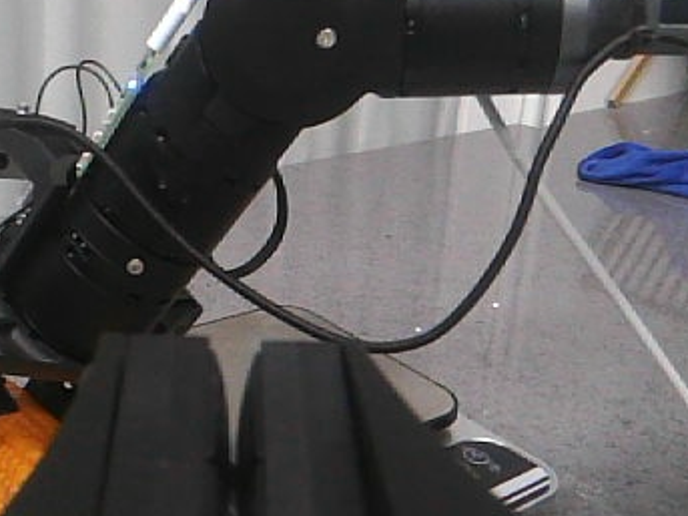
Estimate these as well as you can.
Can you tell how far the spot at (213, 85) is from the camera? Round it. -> Roughly 13 in.
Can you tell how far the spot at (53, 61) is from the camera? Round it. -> Roughly 31 in.
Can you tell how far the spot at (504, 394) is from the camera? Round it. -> Roughly 23 in.
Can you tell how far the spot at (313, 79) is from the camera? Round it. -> Roughly 13 in.
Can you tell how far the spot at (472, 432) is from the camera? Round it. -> Roughly 20 in.
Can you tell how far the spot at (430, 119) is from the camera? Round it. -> Roughly 46 in.
